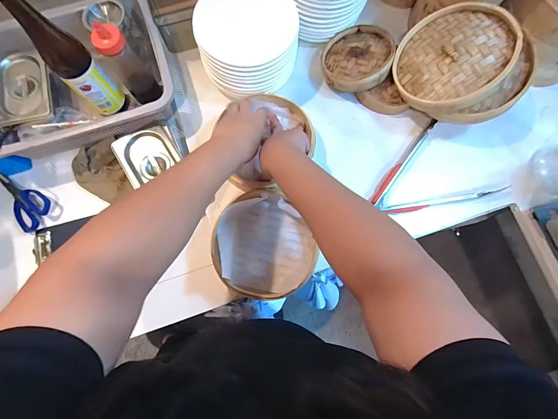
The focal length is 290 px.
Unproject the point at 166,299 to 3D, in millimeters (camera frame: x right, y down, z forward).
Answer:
(-221, 177, 570)

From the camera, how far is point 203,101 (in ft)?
2.119

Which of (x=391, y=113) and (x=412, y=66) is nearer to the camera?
(x=412, y=66)

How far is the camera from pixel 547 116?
637 millimetres

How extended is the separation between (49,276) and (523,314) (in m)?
1.600

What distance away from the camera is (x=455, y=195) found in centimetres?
60.6

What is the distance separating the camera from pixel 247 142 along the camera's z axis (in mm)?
471

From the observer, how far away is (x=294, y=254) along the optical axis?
0.537 metres

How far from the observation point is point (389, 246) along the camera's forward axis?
31.8cm

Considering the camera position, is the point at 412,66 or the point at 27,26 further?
the point at 412,66

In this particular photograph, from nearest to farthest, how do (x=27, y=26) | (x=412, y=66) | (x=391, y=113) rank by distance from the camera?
(x=27, y=26)
(x=412, y=66)
(x=391, y=113)

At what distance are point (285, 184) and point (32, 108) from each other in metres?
0.565

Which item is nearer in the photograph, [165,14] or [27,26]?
[27,26]

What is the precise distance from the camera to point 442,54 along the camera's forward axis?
53.8 cm

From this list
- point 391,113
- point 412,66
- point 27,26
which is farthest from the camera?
point 391,113

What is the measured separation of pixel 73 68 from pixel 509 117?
0.872m

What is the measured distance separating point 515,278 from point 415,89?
3.833ft

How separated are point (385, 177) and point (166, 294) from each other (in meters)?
0.505

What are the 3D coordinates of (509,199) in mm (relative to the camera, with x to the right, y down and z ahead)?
(479, -20, 602)

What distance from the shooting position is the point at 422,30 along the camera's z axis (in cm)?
57.1

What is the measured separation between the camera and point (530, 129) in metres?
0.629

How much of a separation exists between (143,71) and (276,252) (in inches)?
18.49

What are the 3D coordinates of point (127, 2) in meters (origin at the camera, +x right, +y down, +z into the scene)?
(-0.327, -0.445, 0.623)
